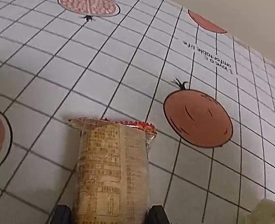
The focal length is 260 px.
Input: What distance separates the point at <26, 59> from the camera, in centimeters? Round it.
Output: I'd estimate 19 centimeters.
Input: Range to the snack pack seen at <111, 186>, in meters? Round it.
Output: Approximately 0.11 meters.
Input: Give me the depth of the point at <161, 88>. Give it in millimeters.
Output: 218 millimeters from the camera.
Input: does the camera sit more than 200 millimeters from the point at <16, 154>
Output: no
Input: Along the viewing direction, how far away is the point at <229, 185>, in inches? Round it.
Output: 7 inches, roughly.
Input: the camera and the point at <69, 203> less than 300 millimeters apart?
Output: yes
